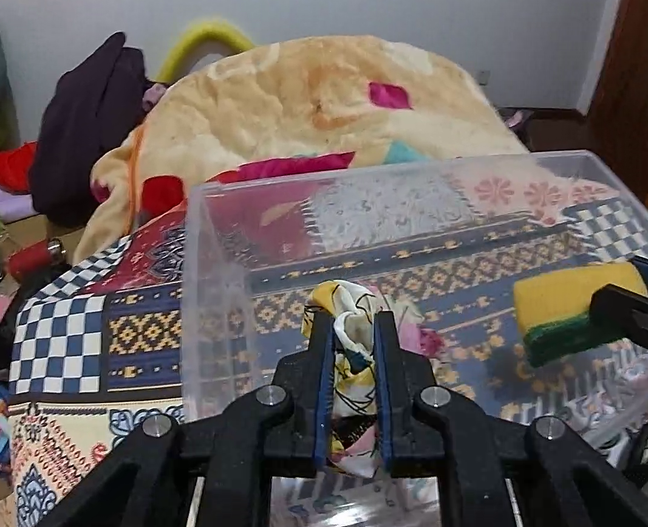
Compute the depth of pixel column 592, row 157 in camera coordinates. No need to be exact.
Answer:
199 millimetres
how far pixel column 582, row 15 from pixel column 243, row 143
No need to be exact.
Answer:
2077 millimetres
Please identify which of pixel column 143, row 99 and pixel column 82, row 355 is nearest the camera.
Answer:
pixel column 82, row 355
